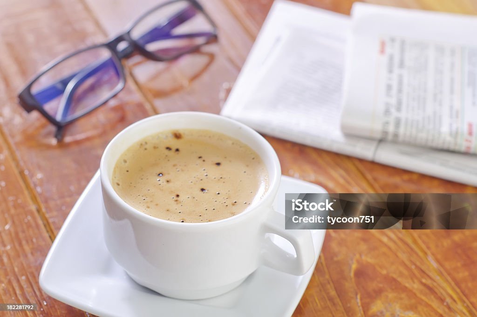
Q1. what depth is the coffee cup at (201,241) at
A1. 39 centimeters or so.

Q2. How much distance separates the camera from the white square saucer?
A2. Estimated at 42 centimeters.

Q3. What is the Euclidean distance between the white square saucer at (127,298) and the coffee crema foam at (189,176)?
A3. roughly 7 centimeters

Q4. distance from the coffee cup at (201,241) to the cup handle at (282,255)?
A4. About 5 centimeters.

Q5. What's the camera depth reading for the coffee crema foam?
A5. The camera is 43 centimeters from the coffee crema foam.

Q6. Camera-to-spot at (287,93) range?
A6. 60 centimeters.

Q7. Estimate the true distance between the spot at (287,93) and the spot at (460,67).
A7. Around 13 centimeters, point to point.

